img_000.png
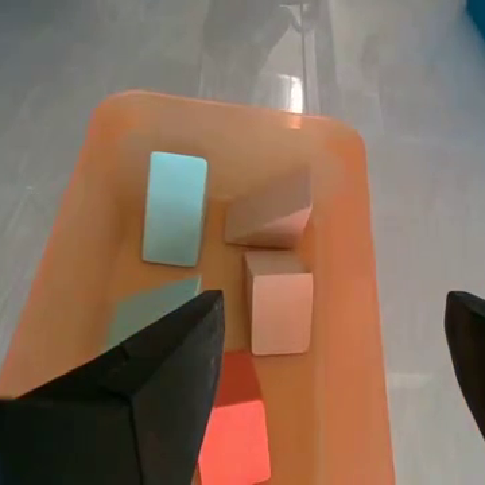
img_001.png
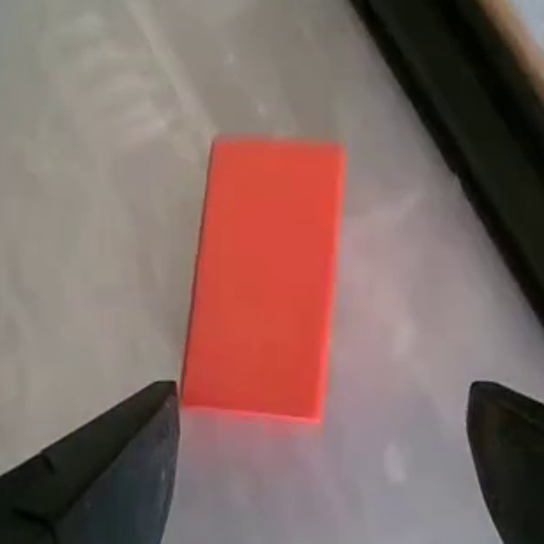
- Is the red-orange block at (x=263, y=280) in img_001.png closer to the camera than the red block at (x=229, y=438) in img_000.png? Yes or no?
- yes
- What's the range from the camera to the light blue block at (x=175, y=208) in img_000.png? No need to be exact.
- approx. 23 centimeters
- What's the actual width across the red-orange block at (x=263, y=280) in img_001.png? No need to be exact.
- approx. 3 centimeters
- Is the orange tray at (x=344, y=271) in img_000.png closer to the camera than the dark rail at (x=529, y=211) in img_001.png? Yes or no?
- no
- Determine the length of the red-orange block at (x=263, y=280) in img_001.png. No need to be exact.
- approx. 6 centimeters
